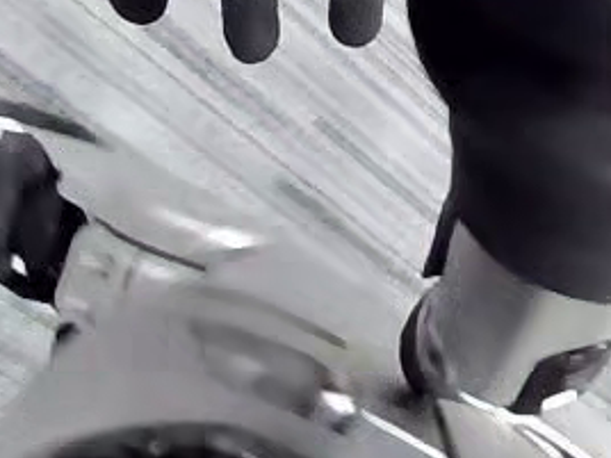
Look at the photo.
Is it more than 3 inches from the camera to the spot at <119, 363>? Yep.
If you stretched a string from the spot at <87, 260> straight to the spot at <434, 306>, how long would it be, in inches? 12.3 inches.
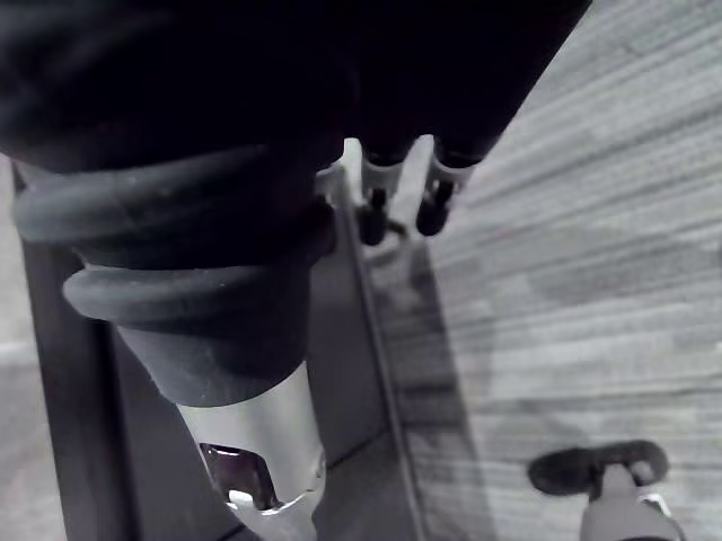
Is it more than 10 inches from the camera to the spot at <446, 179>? Nope.
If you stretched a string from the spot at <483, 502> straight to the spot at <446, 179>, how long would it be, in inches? 26.1 inches.
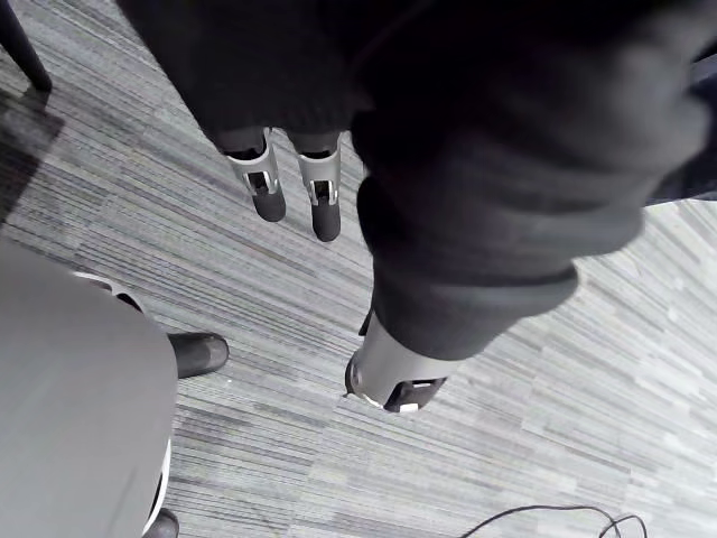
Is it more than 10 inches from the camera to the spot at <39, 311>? Nope.
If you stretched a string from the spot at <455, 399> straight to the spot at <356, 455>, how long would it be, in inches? 9.6 inches.
